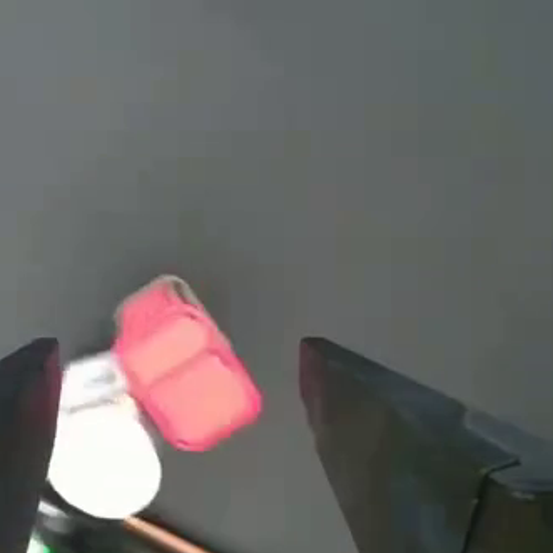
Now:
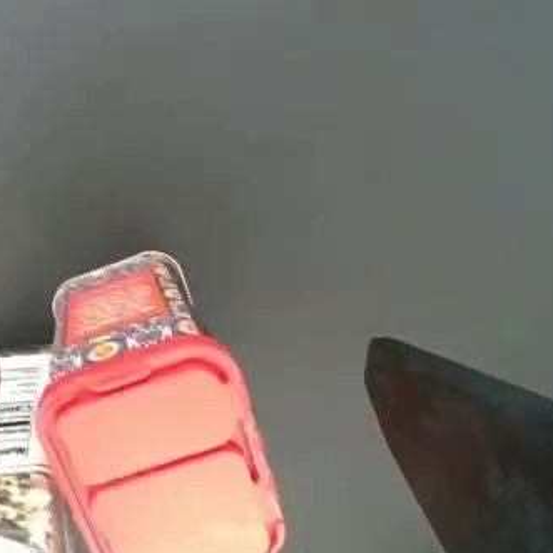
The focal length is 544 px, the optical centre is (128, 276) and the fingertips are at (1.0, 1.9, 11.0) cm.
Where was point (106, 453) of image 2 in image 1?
[150, 368]
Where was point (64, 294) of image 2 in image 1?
[121, 310]
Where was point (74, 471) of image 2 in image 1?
[137, 381]
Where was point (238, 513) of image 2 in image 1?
[229, 389]
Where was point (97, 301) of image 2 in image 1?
[140, 309]
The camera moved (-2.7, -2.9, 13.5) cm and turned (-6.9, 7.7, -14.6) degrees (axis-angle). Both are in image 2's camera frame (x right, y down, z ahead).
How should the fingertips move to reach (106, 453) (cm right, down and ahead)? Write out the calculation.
In image 1: (150, 368)
Lens distortion: small
Without the rotation = (150, 368) rotated by (6.9, -7.7, 14.6) degrees = (62, 296)
Disparity in y = 296 - 453 = -157 px
Pixels from centre = 296 - 276 = 20 px
Depth = (focal length * move down - pixels from centre * move ahead) / disparity = (544 * (-2.9) - 20 * 13.5) / (-157) = (-1577.6 - 270) / (-157) = -1847.6 / (-157) = 11.8 cm
Right of the camera = (x - centre x) * depth / focal length = (106 - 128) * 11.8 / 544 = -0.5 cm
Down from the camera = (y - centre y) * depth / focal length = (453 - 276) * 11.8 / 544 = 3.8 cm
From the fingertips = (right, down, depth) - fingertips = (-0.5, 3.8, 11.8) - (1.0, 1.9, 11.0) = (-1.5, 1.9, 0.8) cm
Would the fingertips close on that exact spot? no
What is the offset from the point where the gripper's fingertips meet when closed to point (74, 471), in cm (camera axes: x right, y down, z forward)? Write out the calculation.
In image 1: (137, 381)
Lens distortion: small
Without the rotation = (137, 381) rotated by (6.9, -7.7, 14.6) degrees = (46, 305)
Disparity in y = 305 - 471 = -166 px
Pixels from centre = 305 - 276 = 29 px
Depth = (focal length * move down - pixels from centre * move ahead) / disparity = (544 * (-2.9) - 29 * 13.5) / (-166) = (-1577.6 - 391.5) / (-166) = -1969.1 / (-166) = 11.9 cm
Right of the camera = (x - centre x) * depth / focal length = (74 - 128) * 11.9 / 544 = -1.2 cm
Down from the camera = (y - centre y) * depth / focal length = (471 - 276) * 11.9 / 544 = 4.3 cm
From the fingertips = (right, down, depth) - fingertips = (-1.2, 4.3, 11.9) - (1.0, 1.9, 11.0) = (-2.2, 2.4, 0.9) cm
Would the fingertips close on that exact spot? no
